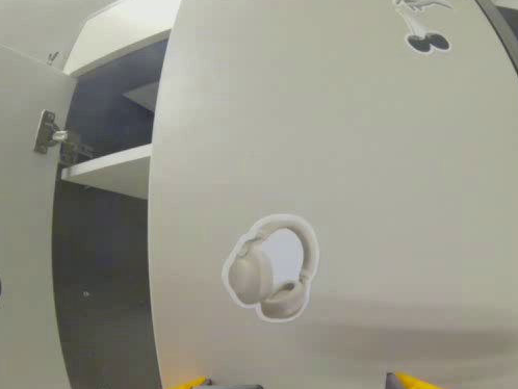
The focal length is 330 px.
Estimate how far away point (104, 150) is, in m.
0.391
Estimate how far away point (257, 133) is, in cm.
18.0
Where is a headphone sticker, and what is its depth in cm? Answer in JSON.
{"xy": [269, 294], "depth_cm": 16.8}
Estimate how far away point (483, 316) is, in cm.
17.0
